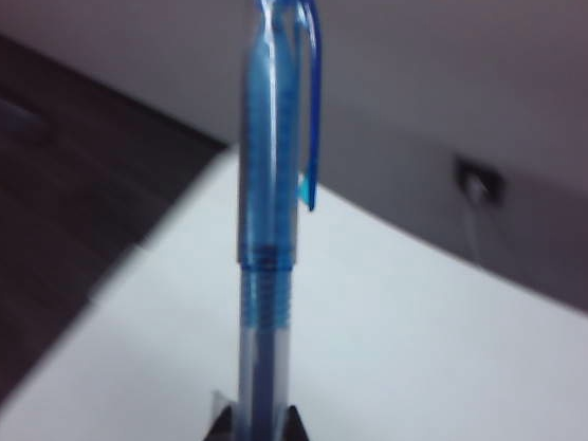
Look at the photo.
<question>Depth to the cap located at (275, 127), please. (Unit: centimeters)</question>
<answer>9.2 centimetres</answer>
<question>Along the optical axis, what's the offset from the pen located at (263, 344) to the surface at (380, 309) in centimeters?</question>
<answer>38.1 centimetres</answer>
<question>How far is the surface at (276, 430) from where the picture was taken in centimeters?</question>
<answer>9.8 centimetres</answer>
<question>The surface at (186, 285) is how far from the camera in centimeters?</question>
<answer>54.6 centimetres</answer>
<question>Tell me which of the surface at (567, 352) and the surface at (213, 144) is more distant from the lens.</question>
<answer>the surface at (213, 144)</answer>
